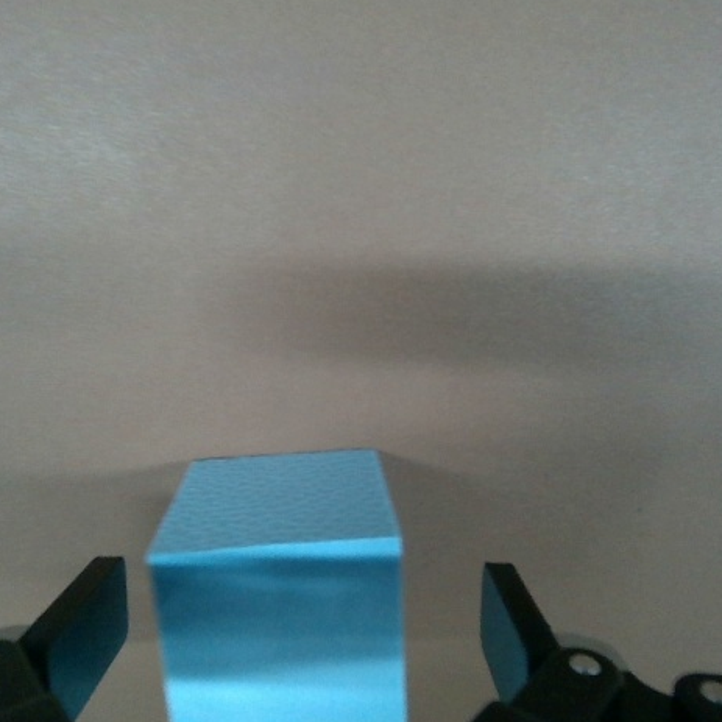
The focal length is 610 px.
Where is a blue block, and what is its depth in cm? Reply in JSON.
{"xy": [278, 615], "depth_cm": 13.8}
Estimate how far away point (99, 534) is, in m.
0.202
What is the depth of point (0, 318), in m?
0.186
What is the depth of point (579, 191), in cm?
18.8
